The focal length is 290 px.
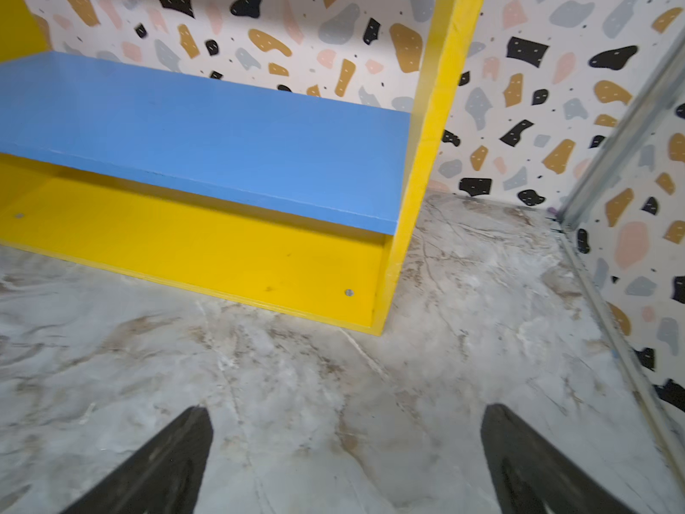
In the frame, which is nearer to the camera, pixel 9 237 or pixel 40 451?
pixel 40 451

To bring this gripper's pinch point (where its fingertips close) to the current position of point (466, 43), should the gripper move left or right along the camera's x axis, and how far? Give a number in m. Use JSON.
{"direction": "right", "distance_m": 0.054}

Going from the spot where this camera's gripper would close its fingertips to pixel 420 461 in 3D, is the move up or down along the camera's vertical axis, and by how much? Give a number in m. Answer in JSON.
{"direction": "down", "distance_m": 0.104}

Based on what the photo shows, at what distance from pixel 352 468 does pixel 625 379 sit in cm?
29.6

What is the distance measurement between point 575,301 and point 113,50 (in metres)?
0.786

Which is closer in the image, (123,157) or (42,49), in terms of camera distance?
(123,157)

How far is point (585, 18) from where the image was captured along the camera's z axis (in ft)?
1.121

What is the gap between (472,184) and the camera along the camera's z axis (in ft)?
1.682

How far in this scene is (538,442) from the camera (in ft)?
0.249

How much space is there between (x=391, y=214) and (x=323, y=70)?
1.085 feet

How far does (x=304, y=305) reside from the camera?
1.017 feet

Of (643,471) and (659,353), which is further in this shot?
(659,353)

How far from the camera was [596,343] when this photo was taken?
1.036ft

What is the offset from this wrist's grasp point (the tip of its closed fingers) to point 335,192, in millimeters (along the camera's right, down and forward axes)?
(-7, -97, 128)

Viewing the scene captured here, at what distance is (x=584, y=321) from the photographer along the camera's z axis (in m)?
0.336

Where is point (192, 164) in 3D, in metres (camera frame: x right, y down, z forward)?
(-0.122, -0.070, 0.237)

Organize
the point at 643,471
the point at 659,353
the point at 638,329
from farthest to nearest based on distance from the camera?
the point at 638,329 > the point at 659,353 > the point at 643,471

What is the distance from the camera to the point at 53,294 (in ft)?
1.029

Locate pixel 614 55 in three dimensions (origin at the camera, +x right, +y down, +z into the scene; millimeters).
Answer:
(351, -242, 361)

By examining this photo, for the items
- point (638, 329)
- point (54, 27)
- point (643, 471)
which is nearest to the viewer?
point (643, 471)

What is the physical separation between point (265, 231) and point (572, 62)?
1.500ft

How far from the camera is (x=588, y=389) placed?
0.280 metres

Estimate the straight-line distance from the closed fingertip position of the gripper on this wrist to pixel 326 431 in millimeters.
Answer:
171

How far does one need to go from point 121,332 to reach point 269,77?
392 millimetres

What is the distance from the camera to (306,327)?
0.305 meters

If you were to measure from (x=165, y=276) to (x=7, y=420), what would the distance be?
0.152m

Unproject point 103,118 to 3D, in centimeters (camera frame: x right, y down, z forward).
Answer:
(-22.6, -12.3, 27.6)
